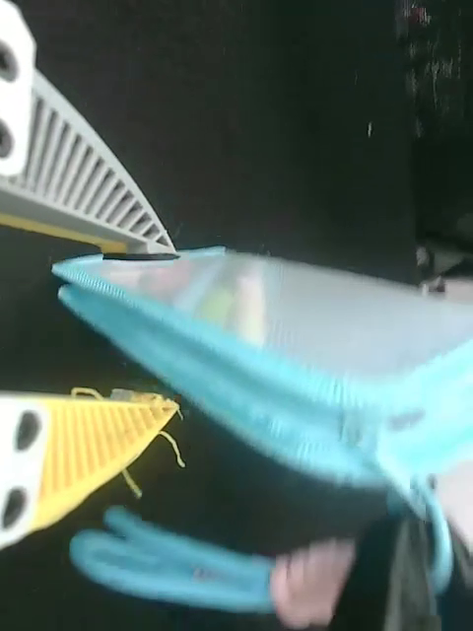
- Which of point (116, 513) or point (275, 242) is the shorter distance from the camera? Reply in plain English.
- The nearer to the camera, of point (116, 513) and point (275, 242), is point (116, 513).
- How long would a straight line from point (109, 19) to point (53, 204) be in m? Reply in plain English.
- A string stretched from point (109, 19) to point (53, 204) would measure 0.251 m.
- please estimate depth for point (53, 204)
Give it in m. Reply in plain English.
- In this image, the depth of point (53, 204) is roughly 0.086 m.
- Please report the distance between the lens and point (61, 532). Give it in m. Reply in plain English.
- The estimated depth of point (61, 532) from the camera is 0.270 m.
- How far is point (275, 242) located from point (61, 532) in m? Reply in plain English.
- From point (275, 242) to point (61, 532) it is 0.252 m.
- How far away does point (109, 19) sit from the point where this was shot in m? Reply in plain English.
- Point (109, 19) appears at a camera distance of 0.277 m.
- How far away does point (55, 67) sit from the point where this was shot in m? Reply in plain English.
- Point (55, 67) lies at roughly 0.257 m from the camera.
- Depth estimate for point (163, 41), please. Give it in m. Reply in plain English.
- Point (163, 41) appears at a camera distance of 0.300 m.
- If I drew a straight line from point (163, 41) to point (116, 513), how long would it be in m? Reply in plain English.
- A string stretched from point (163, 41) to point (116, 513) would measure 0.311 m.
